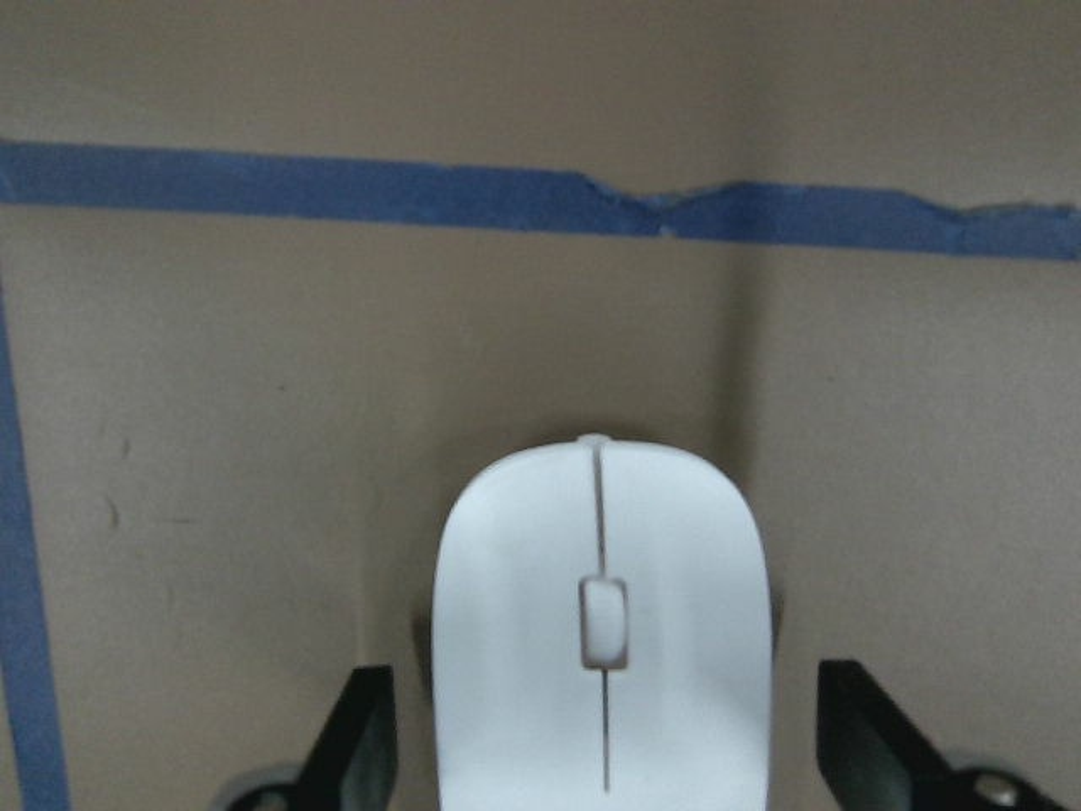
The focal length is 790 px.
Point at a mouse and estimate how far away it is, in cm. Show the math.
Location: (602, 646)
Endpoints: (433, 622), (771, 622)
Size in the image = 771 − 433 = 338 px
Physical size ≈ 5.6 cm
Distance = focal length × physical size / size in the image = 790 × 5.6 / 338 = 13.1 cm
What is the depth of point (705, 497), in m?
0.128
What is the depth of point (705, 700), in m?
0.130
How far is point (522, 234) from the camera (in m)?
0.132
